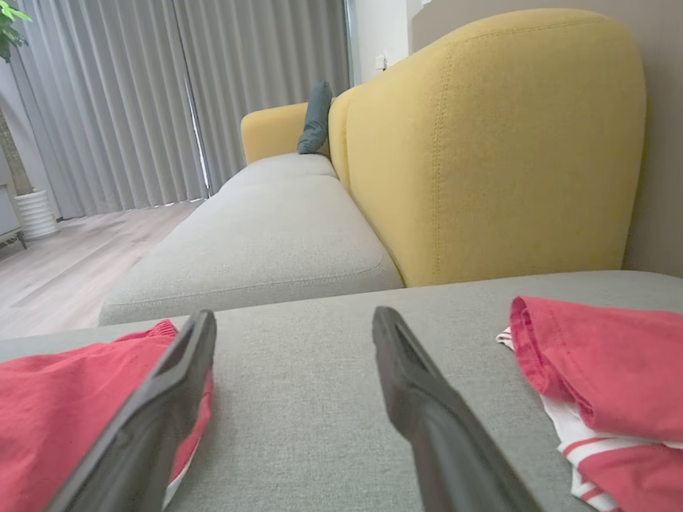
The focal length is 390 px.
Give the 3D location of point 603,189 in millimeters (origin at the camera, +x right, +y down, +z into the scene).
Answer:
(354, -88, 584)

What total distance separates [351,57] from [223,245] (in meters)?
3.151

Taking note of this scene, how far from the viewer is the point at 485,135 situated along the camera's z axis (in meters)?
0.552

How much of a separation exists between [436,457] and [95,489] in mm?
57

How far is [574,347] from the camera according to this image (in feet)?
0.924

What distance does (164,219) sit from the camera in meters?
3.043

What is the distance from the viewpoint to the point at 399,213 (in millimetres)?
716

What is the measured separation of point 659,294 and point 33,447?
558mm

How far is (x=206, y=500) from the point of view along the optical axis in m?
0.214

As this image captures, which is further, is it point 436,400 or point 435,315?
point 435,315

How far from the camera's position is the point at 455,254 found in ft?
1.998

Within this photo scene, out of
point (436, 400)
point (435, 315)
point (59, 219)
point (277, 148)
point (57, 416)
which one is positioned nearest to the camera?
point (436, 400)

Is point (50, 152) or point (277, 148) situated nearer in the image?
point (277, 148)

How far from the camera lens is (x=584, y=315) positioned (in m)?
0.299

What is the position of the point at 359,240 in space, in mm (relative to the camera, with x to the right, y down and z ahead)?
(34, -29, 776)

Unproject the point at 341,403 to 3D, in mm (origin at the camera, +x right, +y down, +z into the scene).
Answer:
(0, 109, 283)

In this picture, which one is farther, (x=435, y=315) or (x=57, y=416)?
(x=435, y=315)

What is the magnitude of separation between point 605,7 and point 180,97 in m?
3.548

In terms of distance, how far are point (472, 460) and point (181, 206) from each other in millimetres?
3825

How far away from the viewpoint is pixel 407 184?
2.138ft

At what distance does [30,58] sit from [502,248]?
436.9 centimetres

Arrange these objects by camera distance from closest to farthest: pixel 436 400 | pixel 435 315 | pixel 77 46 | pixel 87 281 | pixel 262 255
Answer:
pixel 436 400
pixel 435 315
pixel 262 255
pixel 87 281
pixel 77 46

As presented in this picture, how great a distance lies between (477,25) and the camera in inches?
22.59
